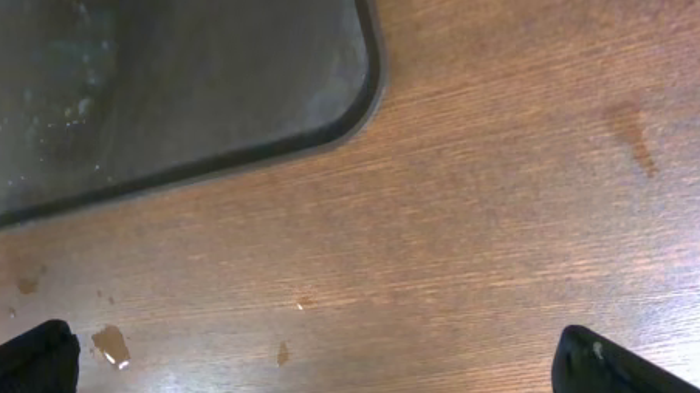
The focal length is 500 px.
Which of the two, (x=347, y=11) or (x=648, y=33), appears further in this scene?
(x=347, y=11)

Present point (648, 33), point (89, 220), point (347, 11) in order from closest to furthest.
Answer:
point (648, 33)
point (347, 11)
point (89, 220)

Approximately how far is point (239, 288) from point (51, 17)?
0.784 ft

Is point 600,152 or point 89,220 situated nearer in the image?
point 600,152

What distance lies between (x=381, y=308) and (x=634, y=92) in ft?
0.566

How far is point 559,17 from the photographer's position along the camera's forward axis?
0.835 ft

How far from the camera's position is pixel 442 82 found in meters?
0.274

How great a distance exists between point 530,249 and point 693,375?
0.092 meters

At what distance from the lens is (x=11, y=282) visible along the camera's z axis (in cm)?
37.9

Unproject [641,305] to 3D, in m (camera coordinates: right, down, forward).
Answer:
(0.143, 0.053, 0.260)

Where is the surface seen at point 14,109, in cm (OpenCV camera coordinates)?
(-25.6, -6.6, 36.1)

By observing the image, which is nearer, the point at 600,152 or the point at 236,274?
the point at 600,152

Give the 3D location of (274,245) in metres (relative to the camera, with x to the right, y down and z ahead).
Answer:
(-0.047, 0.030, 0.312)

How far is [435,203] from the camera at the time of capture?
0.282 meters

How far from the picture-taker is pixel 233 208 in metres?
0.317

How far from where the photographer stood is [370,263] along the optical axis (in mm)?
296

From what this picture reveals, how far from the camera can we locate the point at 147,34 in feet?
1.054

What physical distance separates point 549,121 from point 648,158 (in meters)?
0.048

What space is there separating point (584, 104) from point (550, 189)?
0.149 feet

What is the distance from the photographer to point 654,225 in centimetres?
25.4

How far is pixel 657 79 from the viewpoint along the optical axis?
0.809ft

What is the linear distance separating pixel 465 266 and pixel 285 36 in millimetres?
168

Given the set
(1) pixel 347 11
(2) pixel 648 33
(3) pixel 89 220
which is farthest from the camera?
(3) pixel 89 220
